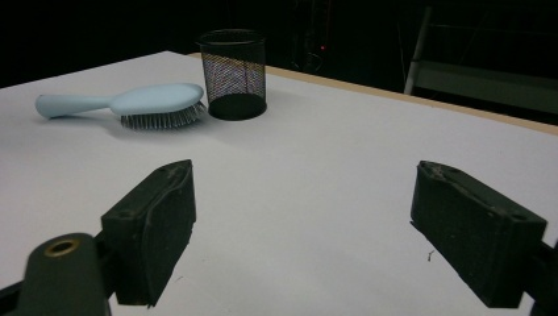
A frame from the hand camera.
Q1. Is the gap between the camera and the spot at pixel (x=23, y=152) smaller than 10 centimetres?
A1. No

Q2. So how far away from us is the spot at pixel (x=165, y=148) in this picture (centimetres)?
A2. 32.3

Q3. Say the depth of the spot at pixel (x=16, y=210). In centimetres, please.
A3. 24.2

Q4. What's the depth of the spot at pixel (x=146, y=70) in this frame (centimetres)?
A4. 56.2

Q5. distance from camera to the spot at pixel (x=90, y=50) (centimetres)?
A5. 107.6

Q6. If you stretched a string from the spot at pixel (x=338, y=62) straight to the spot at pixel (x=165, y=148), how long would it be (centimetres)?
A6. 179.9

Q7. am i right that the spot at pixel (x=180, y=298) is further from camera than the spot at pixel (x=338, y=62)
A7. No

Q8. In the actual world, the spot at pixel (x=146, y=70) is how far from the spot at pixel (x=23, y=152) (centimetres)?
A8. 29.7

